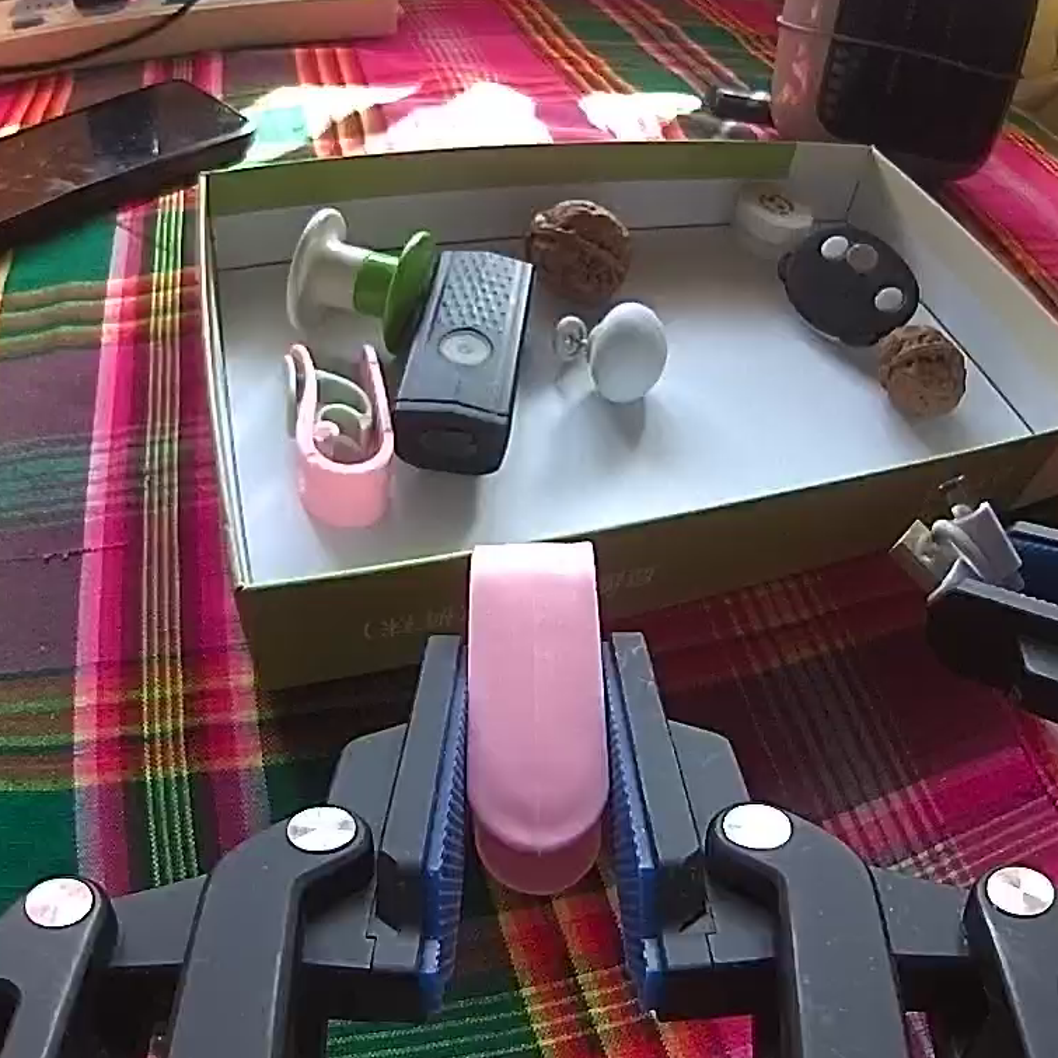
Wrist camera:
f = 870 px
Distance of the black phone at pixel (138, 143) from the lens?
About 29 cm

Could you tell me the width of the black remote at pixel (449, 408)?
About 3 cm

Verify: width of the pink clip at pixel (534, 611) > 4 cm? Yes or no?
No

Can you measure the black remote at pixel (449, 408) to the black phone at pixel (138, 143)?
About 19 cm

